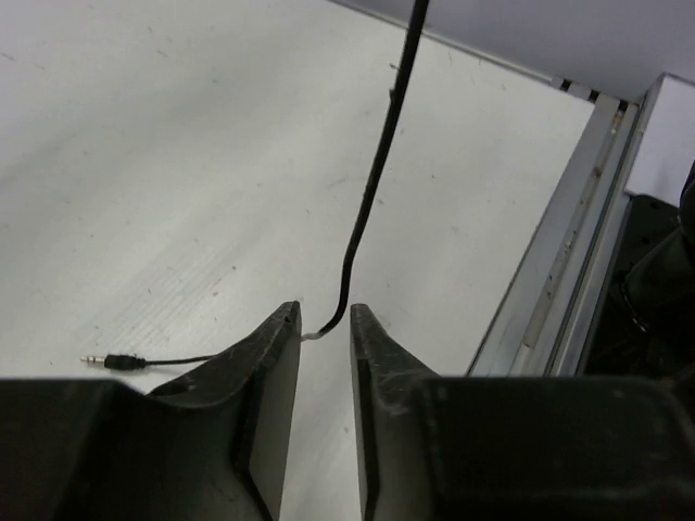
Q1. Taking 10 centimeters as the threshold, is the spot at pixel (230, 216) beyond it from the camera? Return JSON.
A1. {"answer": true}

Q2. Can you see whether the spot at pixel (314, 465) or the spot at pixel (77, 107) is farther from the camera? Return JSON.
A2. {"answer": "spot at pixel (77, 107)"}

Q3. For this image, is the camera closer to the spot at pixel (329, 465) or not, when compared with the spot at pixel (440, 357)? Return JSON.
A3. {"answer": true}

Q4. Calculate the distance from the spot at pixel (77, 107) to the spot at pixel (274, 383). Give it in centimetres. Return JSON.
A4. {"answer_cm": 35.2}

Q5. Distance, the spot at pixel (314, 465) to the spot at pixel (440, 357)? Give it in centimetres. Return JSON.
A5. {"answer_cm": 9.3}

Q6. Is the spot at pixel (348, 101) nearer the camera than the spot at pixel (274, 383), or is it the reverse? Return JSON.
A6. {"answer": "spot at pixel (274, 383)"}

